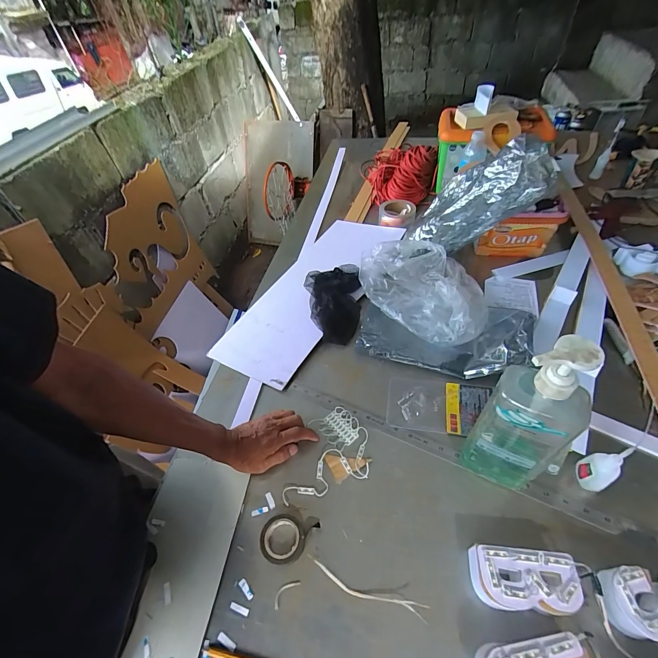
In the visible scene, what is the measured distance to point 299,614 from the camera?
0.42 meters

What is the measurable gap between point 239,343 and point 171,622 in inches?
17.77

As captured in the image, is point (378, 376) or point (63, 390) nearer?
point (63, 390)

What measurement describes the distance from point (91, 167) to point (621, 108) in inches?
77.03

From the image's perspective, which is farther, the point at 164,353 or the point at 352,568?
the point at 164,353

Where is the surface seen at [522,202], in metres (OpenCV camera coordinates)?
(0.372, -0.243, 0.644)

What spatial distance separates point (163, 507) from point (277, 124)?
78.23 inches

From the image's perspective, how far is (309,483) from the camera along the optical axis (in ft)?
1.71

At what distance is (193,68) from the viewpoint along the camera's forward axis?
1573 mm

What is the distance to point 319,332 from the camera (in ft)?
2.29

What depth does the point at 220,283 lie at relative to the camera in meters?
1.82

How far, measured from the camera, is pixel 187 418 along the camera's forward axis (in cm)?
47.6

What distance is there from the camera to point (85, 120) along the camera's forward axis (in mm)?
1052

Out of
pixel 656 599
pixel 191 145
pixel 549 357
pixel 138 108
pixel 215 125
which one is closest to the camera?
pixel 549 357

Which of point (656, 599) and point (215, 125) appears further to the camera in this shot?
point (215, 125)

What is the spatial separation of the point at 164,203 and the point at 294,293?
3.240 ft

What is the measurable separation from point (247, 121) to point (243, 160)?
8.07 inches

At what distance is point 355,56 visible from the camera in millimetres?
1586

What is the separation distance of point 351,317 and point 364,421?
23.4cm

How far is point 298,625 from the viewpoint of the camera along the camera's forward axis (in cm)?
41.7

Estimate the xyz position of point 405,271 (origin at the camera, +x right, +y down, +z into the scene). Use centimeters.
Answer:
(16.2, -12.1, 70.5)

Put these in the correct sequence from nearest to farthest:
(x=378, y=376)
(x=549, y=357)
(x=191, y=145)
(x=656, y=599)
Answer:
(x=549, y=357) < (x=656, y=599) < (x=378, y=376) < (x=191, y=145)

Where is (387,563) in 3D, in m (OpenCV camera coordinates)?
(0.079, 0.317, 0.451)
